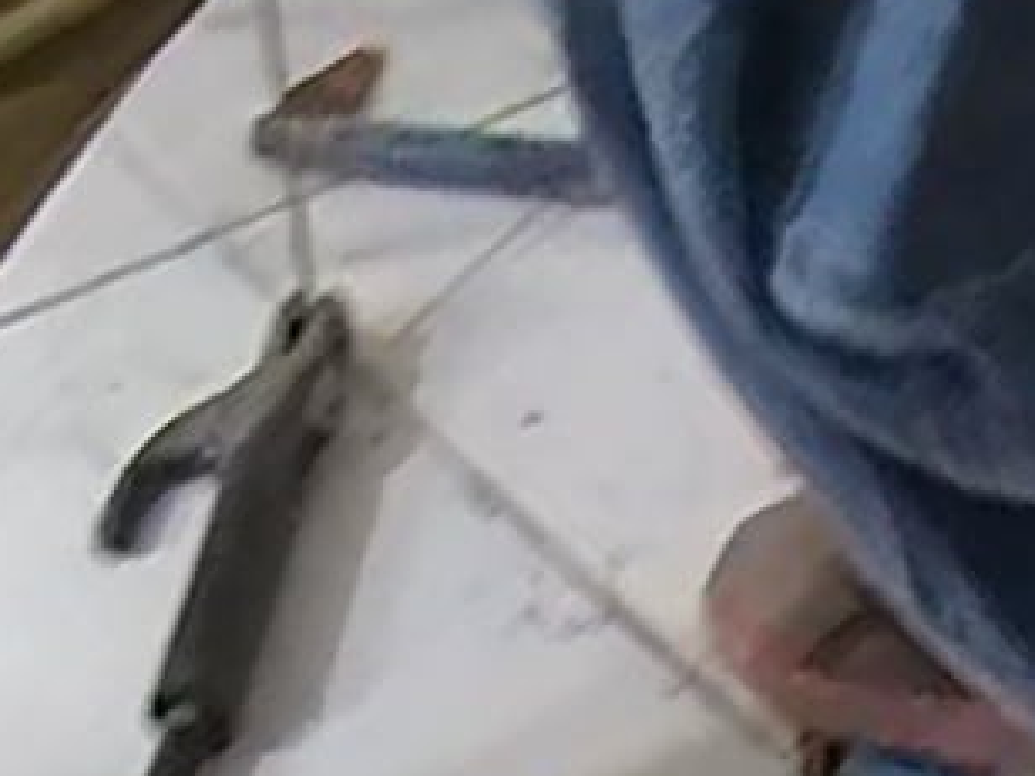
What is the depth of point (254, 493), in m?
0.643
